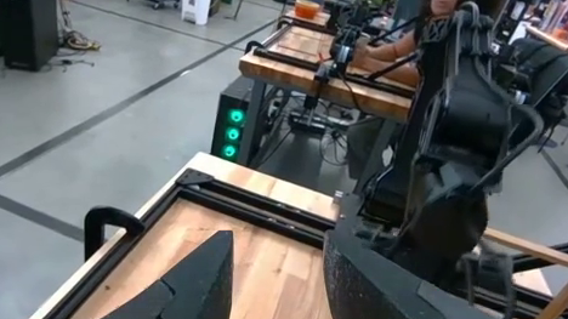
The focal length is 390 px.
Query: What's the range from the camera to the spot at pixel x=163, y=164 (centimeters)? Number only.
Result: 241.7
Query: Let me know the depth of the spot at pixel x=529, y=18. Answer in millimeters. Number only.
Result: 3874
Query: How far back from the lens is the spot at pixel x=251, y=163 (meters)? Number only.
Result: 2.443
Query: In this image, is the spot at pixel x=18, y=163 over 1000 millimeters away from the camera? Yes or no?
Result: Yes.
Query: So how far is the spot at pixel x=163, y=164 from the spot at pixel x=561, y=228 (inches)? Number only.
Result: 107.0
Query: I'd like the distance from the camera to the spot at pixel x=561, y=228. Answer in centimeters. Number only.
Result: 282.9
